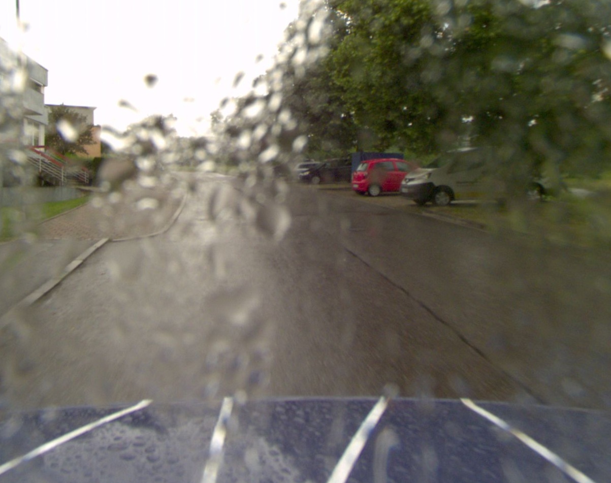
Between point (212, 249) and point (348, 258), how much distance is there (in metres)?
2.59

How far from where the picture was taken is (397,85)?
38.9ft

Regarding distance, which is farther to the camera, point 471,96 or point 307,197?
point 307,197

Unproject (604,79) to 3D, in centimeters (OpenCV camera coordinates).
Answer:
(517, -291, 879)

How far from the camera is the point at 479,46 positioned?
8935mm

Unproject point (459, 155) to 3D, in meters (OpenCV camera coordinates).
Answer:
(4.68, -2.77, 15.18)

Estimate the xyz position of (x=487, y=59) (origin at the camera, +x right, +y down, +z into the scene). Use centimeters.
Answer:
(349, -358, 930)

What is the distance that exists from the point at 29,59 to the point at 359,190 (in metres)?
22.8

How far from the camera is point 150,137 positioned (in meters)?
48.4

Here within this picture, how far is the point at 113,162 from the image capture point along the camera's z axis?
2713cm

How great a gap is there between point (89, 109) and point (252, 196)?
53920 millimetres

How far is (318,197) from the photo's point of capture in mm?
21195

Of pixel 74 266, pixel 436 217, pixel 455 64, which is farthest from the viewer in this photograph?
pixel 436 217

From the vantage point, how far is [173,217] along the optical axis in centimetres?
1424

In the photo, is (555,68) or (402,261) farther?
(555,68)

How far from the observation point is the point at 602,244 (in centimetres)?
925

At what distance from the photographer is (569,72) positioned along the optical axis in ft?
27.7

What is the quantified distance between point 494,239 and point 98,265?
7.53m

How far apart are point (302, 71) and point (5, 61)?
16.8 metres

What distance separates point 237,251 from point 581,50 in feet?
24.0

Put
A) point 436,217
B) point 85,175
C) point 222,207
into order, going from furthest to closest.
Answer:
point 85,175, point 222,207, point 436,217

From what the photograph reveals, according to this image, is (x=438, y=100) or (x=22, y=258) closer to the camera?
(x=22, y=258)

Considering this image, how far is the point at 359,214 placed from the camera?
14645 millimetres
